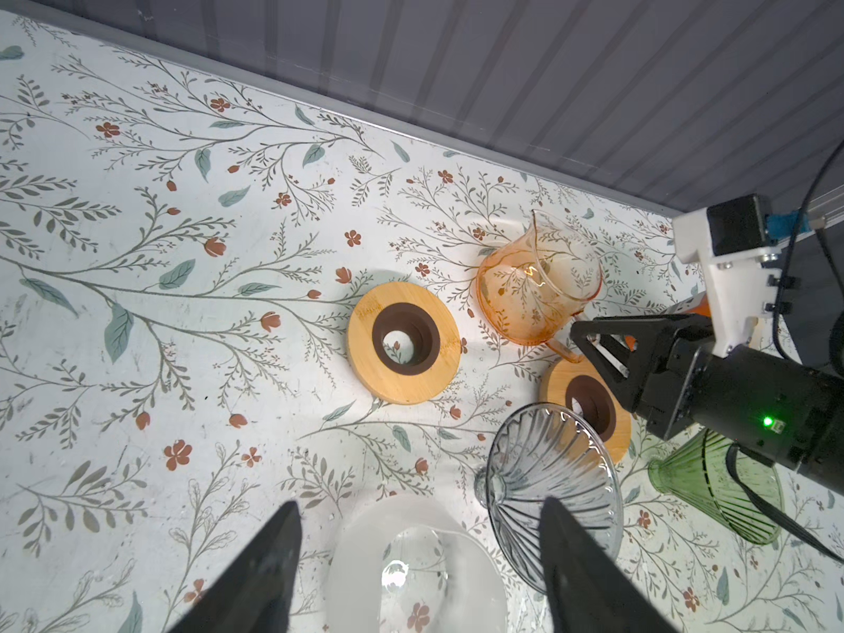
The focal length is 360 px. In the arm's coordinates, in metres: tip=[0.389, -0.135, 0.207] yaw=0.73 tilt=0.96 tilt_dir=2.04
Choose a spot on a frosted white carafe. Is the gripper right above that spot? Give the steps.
Frosted white carafe: pixel (416, 565)
Going straight down, the gripper lands at: (323, 508)
Gap right in the picture ≈ 0.072 m
Gap up in the picture ≈ -0.036 m
Picture right, in the arm's axes = (cos(yaw), sin(yaw)) = (cos(0.73), sin(0.73)) = (0.745, 0.667)
Picture up, in the arm's axes = (-sin(yaw), cos(yaw)) = (-0.667, 0.745)
Move = gap right × picture right + gap up × picture up = 0.072 × (0.745, 0.667) + (-0.036) × (-0.667, 0.745) = (0.078, 0.021) m
Goal = tip + move = (0.389, -0.135) + (0.078, 0.021) = (0.467, -0.114) m
Distance to move = √(0.078² + 0.021²) = 0.081 m
Lined up (within 0.02 m)? 0.081 ≥ 0.02, so no
